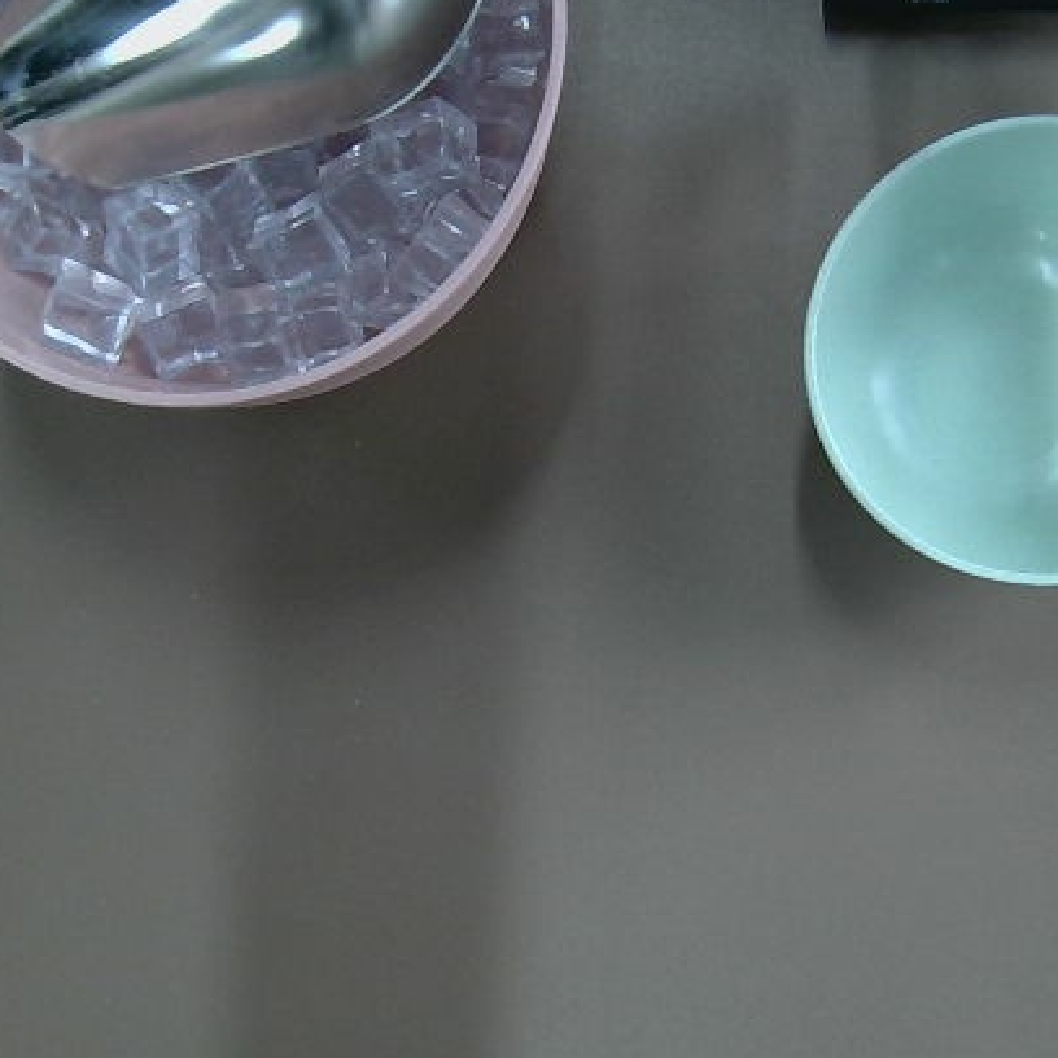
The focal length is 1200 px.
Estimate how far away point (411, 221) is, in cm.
34.7
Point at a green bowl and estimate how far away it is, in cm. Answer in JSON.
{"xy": [1051, 346], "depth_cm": 39.2}
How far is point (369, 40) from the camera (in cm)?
31.6
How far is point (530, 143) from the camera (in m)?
0.314
